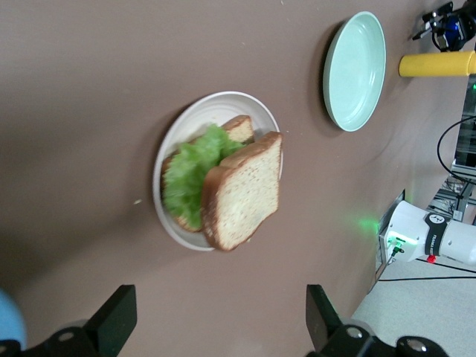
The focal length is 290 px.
Query: What's the sandwich at pixel [220, 180]'s width?
A: 59.3 centimeters
B: 114.1 centimeters
C: 16.0 centimeters
D: 30.8 centimeters
Result: C: 16.0 centimeters
Query: what is distance between the lettuce at pixel [189, 167] and the bread slice at pixel [240, 193]
A: 3.4 centimeters
B: 11.4 centimeters
C: 20.9 centimeters
D: 6.3 centimeters
Result: D: 6.3 centimeters
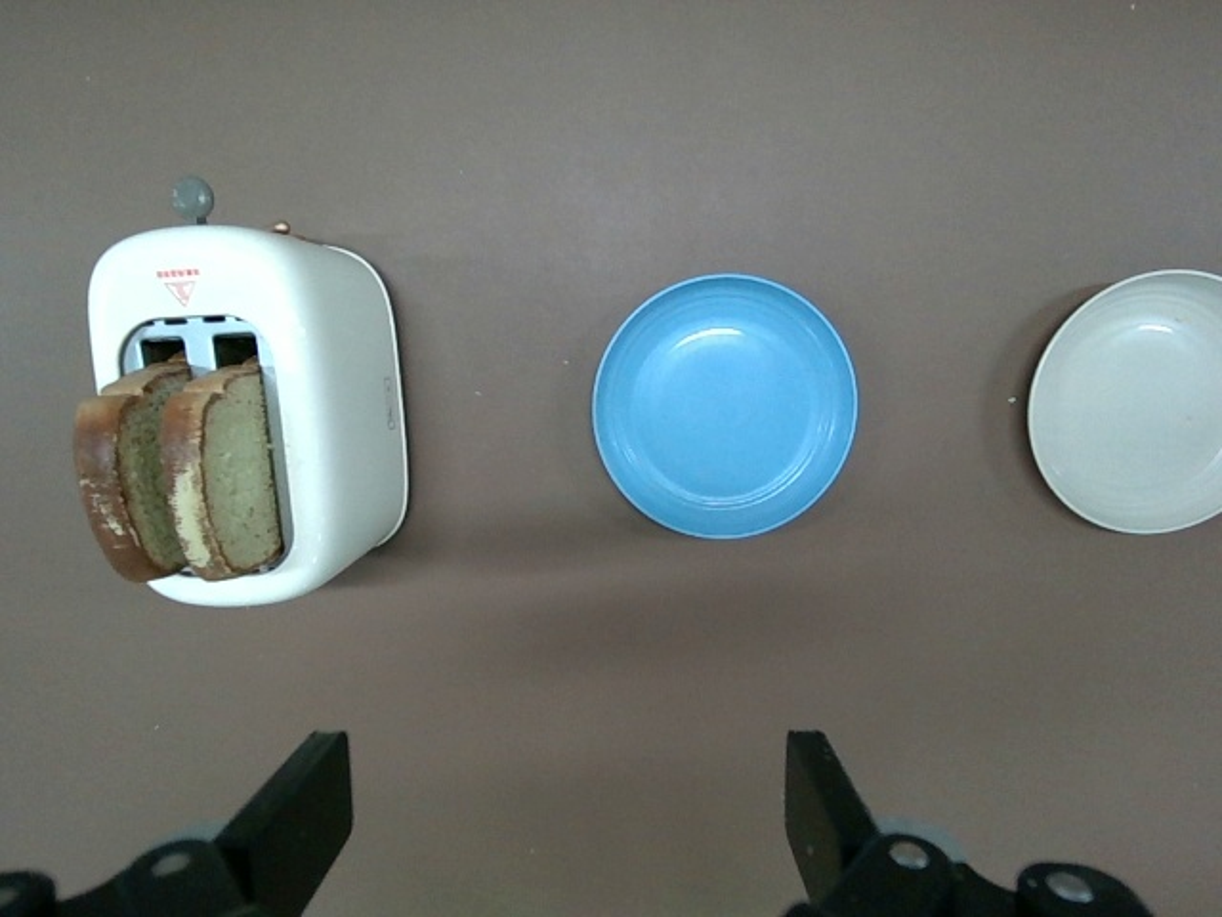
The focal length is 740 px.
Query: What's the blue plate's width?
A: 6.4 centimeters
B: 11.3 centimeters
C: 19.8 centimeters
Result: C: 19.8 centimeters
Query: what is distance between the blue plate at pixel [722, 386] and the bread at pixel [117, 447]
A: 21.9 centimeters
B: 12.2 centimeters
C: 39.1 centimeters
Result: C: 39.1 centimeters
